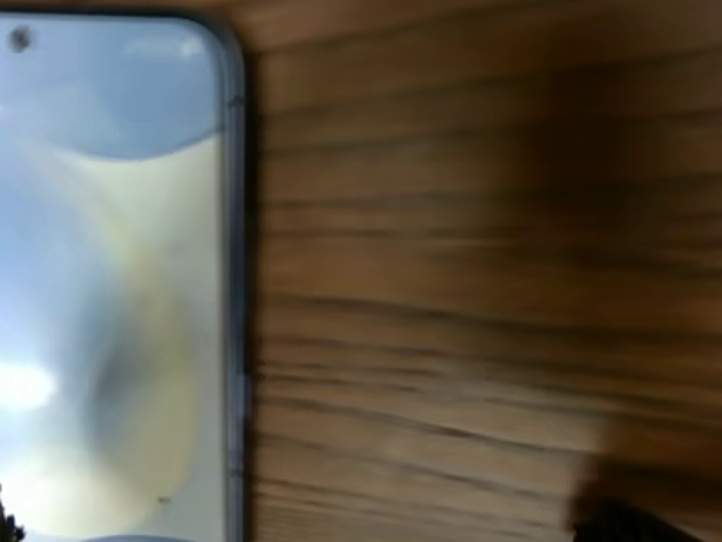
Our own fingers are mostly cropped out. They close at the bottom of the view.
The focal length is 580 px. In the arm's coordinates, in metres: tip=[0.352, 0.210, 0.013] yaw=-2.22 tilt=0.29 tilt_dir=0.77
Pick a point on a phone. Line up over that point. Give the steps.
Phone: at (61, 112)
Where the gripper would land: (339, 452)
Gap right in the picture ≈ -0.046 m
Gap up in the picture ≈ 0.063 m
Picture right, in the arm's axes = (cos(yaw), sin(yaw)) = (cos(-2.22), sin(-2.22)) = (-0.605, -0.797)
Picture up, in the arm's axes = (-sin(yaw), cos(yaw)) = (0.797, -0.605)
Move = gap right · picture right + gap up · picture up = -0.046 · (-0.605, -0.797) + 0.063 · (0.797, -0.605) = (0.078, -0.001) m
New position = tip + move = (0.352, 0.210) + (0.078, -0.001) = (0.430, 0.209) m
Distance to move = √(0.078² + (-0.001)²) = 0.078 m
Lined up to begin with (within 0.02 m)? 0.078 ≥ 0.02, so no
